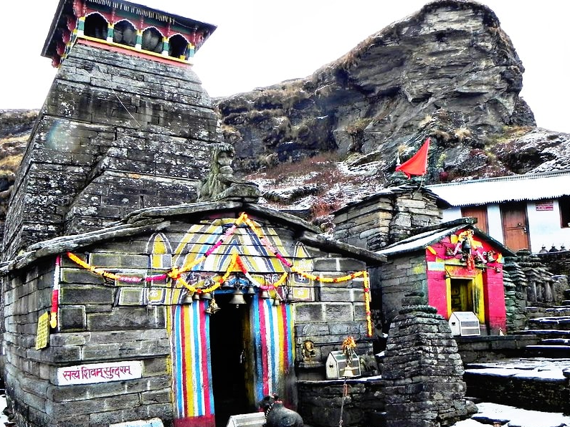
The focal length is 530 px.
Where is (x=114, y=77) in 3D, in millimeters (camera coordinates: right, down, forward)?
(-5268, -4212, 16672)

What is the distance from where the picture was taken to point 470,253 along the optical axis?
14851 millimetres

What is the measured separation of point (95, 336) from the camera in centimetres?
914

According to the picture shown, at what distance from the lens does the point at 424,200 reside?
17319 millimetres

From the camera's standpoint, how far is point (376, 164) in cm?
4472

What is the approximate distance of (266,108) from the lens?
53670mm

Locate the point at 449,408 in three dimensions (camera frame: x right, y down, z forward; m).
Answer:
(2.47, 2.94, 7.92)

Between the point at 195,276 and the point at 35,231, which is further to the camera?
the point at 35,231

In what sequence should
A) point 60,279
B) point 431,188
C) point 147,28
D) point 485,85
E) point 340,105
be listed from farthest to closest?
point 340,105 > point 485,85 > point 431,188 > point 147,28 > point 60,279

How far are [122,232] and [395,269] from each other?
8110 millimetres

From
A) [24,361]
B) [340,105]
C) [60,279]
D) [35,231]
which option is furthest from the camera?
[340,105]

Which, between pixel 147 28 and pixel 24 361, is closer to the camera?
pixel 24 361

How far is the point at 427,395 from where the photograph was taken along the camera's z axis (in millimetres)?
7882

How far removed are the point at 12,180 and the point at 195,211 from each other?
3506 centimetres

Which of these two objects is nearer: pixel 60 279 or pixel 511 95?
pixel 60 279

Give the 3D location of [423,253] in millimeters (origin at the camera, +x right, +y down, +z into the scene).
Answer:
(3660, 1055, 14048)

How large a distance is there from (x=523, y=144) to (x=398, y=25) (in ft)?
53.7

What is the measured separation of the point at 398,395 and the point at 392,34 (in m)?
44.2

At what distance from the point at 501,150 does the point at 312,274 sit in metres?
31.9

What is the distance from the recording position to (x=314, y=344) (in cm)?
1120

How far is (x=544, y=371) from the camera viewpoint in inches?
362

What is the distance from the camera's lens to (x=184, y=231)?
10421 mm

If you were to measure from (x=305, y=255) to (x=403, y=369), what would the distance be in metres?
3.85
